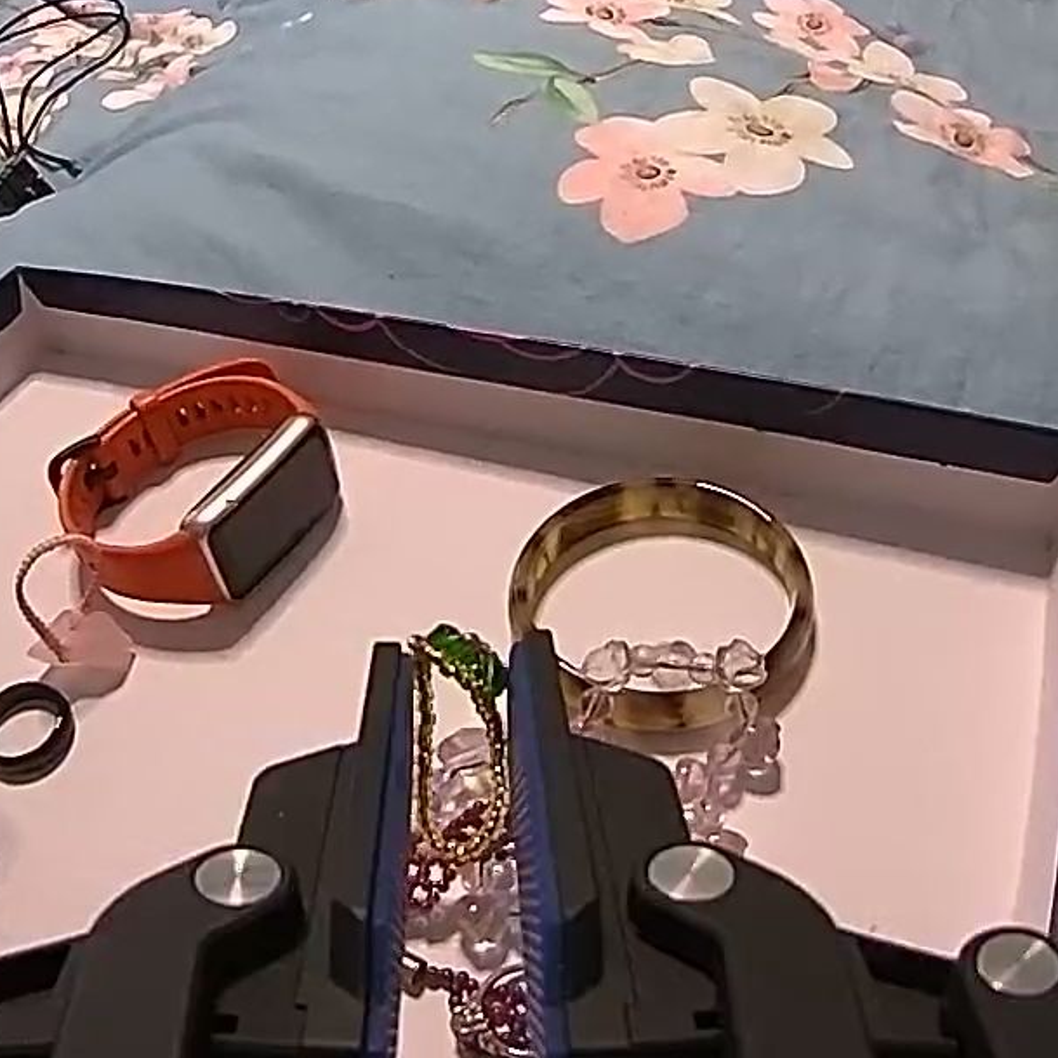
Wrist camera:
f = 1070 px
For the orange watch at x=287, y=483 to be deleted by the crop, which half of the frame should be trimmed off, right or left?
Left

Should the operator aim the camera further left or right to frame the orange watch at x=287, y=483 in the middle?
Left

